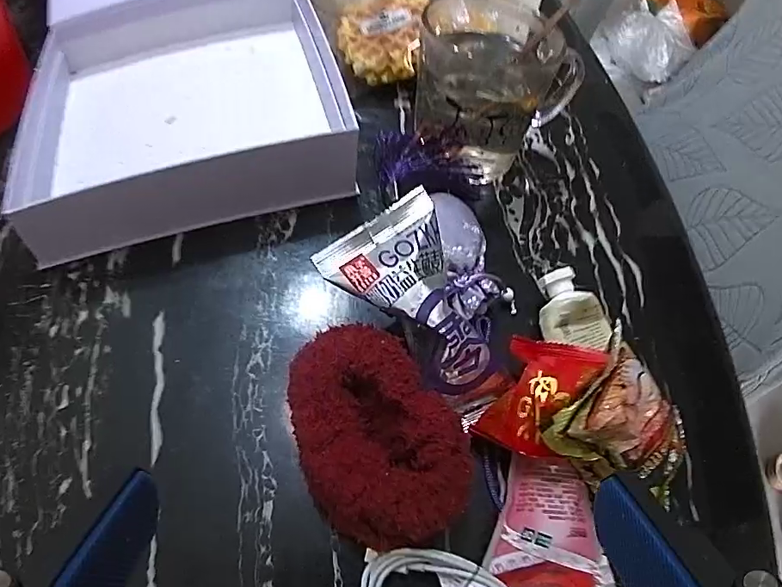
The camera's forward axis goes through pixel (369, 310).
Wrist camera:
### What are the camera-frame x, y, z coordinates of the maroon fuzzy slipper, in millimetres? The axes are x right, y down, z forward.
(3, 55, 225)

